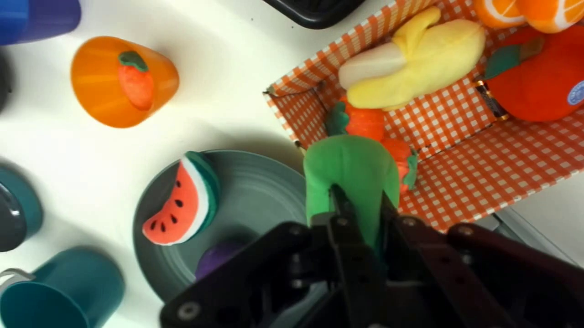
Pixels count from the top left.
The orange cup seen at <98, 90> is farther from the camera than the green pear seen at <351, 157> by 6.4 inches.
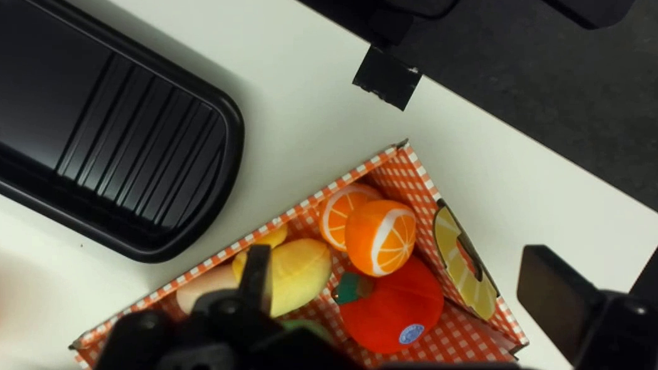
The point at <473, 79> is farther from the camera than the point at <25, 195> by 31.2 inches.
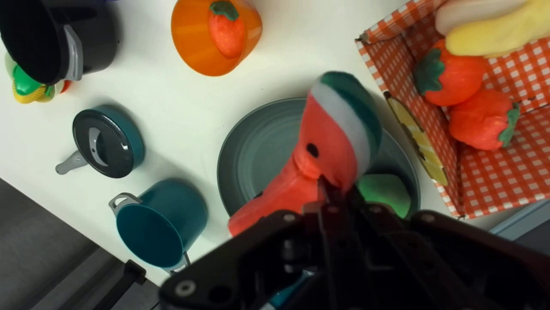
The grey plate seen at <254, 150> is farther from the camera than the banana seen at <494, 34> by 7.2 inches.
